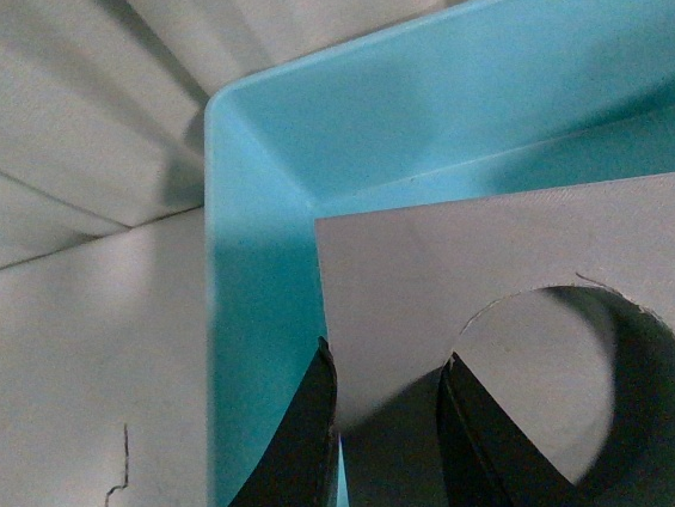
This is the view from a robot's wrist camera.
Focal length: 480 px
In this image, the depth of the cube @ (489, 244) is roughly 0.09 m.
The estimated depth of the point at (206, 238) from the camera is 0.18 m.
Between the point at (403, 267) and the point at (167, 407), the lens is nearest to the point at (403, 267).
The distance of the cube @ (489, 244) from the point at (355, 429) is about 0.04 m.
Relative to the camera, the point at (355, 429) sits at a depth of 0.09 m.
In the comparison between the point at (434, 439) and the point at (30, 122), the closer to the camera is the point at (434, 439).
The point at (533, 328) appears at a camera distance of 0.10 m.
